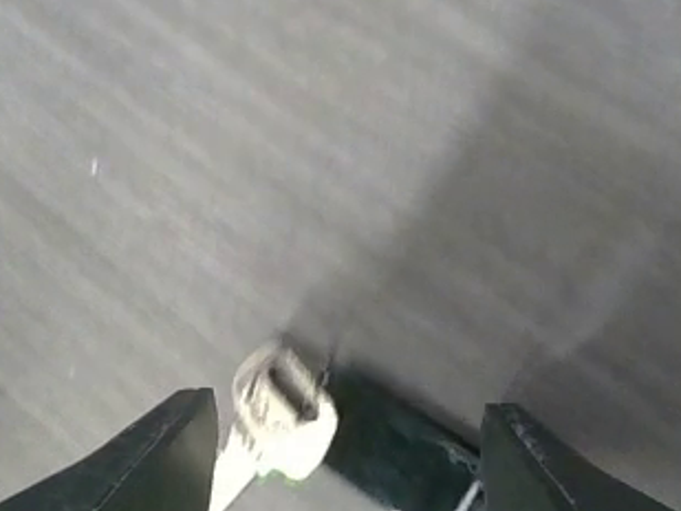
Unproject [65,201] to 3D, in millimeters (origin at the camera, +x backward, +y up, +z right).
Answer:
(-188, 11, -59)

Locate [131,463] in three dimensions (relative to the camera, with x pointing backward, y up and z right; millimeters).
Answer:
(-107, -26, -26)

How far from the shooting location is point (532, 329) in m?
0.143

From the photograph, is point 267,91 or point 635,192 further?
point 267,91

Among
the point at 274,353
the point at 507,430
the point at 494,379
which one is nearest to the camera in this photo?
the point at 507,430

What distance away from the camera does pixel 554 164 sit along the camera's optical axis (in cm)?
13.6

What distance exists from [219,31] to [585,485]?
105mm

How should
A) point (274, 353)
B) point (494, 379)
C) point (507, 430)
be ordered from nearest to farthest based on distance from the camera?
point (507, 430), point (494, 379), point (274, 353)

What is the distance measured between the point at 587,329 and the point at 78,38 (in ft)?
0.374

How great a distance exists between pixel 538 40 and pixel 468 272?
1.53 inches

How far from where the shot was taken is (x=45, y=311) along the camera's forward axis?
0.649 ft

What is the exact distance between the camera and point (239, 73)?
16.0 cm

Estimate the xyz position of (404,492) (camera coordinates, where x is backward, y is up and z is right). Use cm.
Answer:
(-16.0, -4.5, 1.2)

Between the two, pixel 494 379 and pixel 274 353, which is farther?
pixel 274 353

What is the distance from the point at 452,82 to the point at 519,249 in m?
0.029

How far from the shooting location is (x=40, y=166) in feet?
0.620

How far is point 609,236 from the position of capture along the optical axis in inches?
5.28

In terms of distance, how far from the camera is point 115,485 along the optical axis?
9.9 cm

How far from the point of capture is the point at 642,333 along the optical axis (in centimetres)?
13.4

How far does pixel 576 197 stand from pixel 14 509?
0.301 ft

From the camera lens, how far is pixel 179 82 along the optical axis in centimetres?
16.7

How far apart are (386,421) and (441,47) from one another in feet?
0.220

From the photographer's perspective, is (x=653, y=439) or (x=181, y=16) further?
(x=181, y=16)
